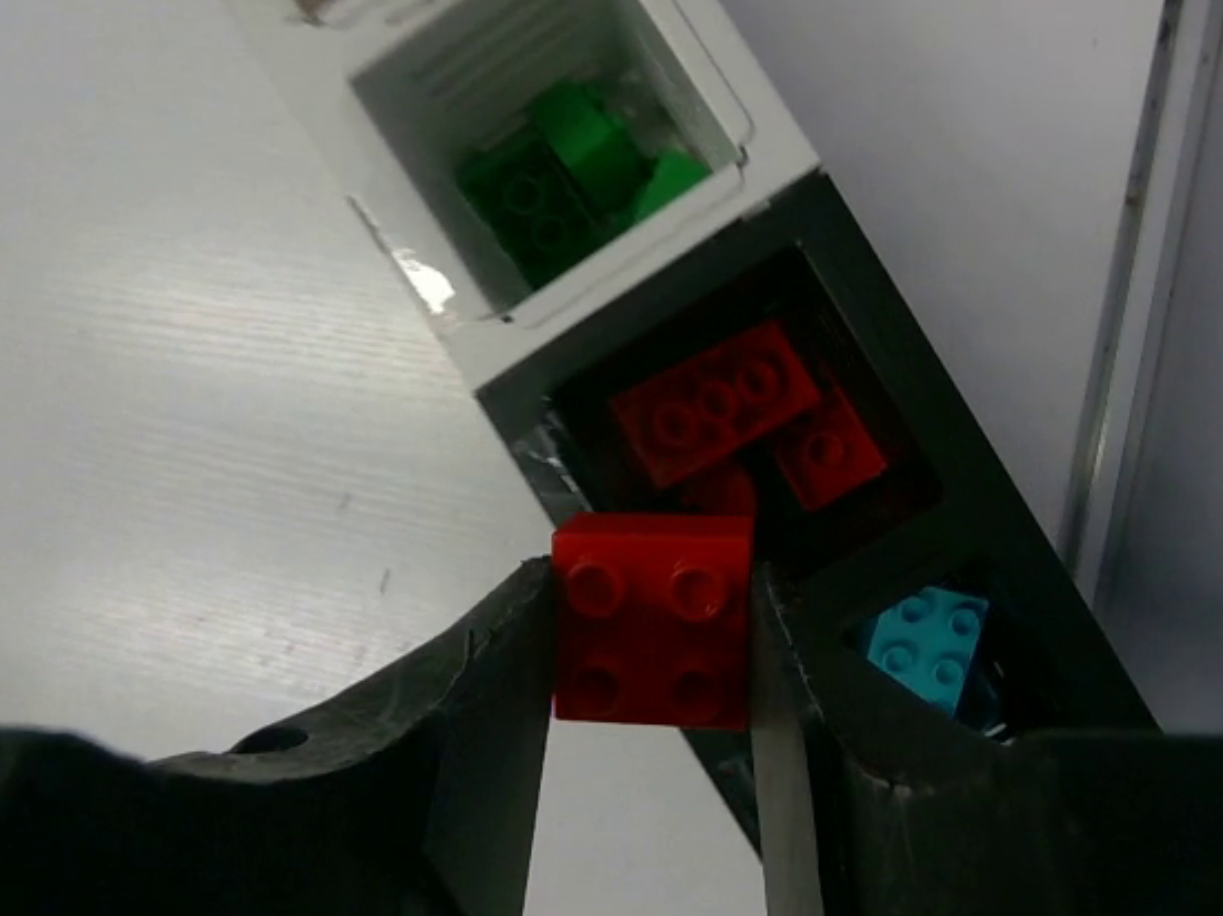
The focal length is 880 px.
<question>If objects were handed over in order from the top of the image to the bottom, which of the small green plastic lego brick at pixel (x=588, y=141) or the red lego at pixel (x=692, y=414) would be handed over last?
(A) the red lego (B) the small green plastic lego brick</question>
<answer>(A) the red lego</answer>
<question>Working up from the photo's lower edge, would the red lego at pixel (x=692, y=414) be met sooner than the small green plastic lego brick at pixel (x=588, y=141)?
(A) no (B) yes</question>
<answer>(B) yes</answer>
